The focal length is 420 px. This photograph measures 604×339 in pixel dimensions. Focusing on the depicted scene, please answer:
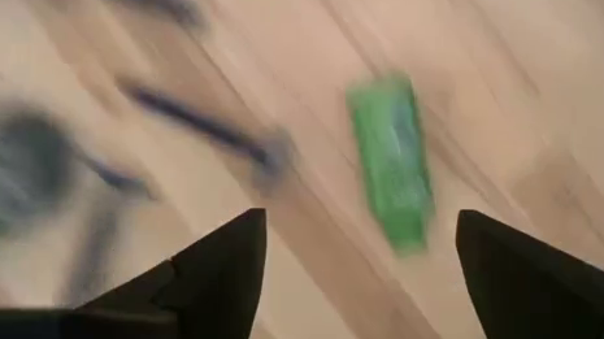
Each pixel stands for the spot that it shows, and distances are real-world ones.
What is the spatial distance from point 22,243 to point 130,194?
84 mm

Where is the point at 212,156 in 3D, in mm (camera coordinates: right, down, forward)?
(-57, -8, 273)

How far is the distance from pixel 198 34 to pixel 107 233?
0.144 meters

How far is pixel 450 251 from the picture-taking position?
0.260 metres

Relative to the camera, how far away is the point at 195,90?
27.0 cm

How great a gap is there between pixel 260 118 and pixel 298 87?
31 mm

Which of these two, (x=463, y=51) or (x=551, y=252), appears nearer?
(x=551, y=252)

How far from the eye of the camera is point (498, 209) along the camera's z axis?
25.4 centimetres

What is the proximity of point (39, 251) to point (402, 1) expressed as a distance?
0.289 m

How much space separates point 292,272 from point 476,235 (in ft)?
0.638

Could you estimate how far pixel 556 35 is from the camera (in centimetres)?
24.1

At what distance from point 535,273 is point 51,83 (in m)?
0.304

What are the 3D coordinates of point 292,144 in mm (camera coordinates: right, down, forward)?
(-5, -16, 266)

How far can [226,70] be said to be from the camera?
0.876ft

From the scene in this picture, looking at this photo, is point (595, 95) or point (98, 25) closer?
point (595, 95)

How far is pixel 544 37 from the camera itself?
0.242m

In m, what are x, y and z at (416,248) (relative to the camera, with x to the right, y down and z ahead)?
(0.072, 0.050, 0.262)

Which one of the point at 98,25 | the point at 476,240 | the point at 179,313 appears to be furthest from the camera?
the point at 98,25

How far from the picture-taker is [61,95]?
11.09 inches

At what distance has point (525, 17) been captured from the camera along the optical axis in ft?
0.795

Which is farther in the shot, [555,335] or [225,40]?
[225,40]

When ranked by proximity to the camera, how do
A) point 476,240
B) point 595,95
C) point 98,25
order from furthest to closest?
point 98,25
point 595,95
point 476,240

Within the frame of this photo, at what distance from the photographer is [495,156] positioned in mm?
252
